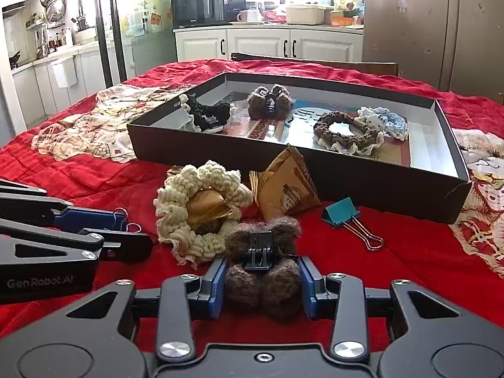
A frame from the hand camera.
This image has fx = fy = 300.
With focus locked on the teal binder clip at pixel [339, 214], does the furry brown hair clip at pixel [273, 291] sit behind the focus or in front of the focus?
in front of the focus
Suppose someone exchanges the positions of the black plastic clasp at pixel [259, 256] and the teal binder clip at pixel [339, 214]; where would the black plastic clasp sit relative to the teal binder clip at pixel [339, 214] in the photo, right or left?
right
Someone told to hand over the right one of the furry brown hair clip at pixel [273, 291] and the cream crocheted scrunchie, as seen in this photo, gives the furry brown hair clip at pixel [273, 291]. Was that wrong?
no
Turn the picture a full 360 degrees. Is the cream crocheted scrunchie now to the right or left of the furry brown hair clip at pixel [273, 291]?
left
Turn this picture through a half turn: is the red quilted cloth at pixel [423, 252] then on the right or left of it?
left
